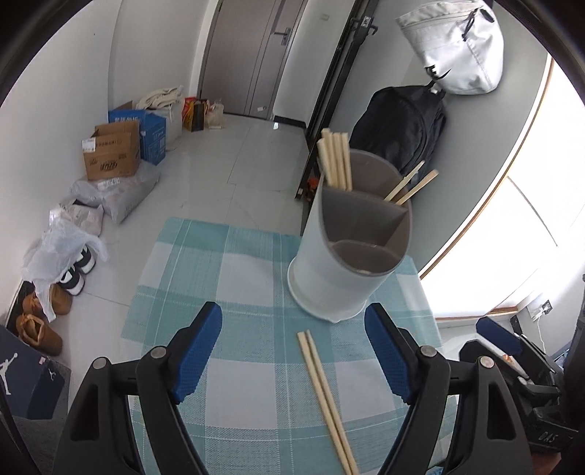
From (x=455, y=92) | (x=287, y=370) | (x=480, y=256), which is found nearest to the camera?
(x=287, y=370)

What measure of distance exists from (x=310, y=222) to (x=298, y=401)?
0.608 feet

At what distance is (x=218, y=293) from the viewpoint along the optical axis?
0.838 feet

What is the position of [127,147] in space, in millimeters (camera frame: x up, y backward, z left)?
(424, -683, 684)

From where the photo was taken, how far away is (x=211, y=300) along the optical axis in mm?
246

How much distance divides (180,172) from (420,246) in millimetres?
1179

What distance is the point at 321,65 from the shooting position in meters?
1.65

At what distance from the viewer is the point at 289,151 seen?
1.62m

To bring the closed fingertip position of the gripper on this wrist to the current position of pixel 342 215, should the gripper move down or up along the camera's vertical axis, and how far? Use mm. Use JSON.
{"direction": "up", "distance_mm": 70}

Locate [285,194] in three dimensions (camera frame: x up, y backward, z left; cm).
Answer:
(29.5, -118.5, 3.5)

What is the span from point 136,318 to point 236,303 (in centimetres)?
12.1

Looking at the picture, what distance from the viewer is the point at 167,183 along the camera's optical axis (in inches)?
39.17

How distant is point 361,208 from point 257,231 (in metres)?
0.17

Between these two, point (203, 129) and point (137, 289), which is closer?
point (137, 289)

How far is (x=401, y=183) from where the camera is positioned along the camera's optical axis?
225 mm

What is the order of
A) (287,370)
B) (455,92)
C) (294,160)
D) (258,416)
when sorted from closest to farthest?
(258,416) < (287,370) < (455,92) < (294,160)

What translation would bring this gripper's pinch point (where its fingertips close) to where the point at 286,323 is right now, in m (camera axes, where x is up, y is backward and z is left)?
(-0.051, -0.125, 0.006)

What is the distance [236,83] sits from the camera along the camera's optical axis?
5.873 ft

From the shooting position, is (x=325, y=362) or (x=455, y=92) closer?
(x=325, y=362)

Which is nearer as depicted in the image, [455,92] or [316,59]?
[455,92]

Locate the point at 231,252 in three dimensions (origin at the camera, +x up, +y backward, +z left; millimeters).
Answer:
(-4, -303, 83)

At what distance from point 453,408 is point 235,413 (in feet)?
1.00

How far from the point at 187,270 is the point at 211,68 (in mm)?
2398

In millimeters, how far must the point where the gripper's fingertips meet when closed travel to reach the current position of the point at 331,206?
126

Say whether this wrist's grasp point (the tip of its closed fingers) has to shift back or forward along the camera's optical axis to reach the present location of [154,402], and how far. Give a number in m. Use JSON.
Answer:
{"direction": "back", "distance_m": 0.085}

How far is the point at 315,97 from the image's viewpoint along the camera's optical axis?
6.309ft

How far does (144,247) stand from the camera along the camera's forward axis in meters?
0.72
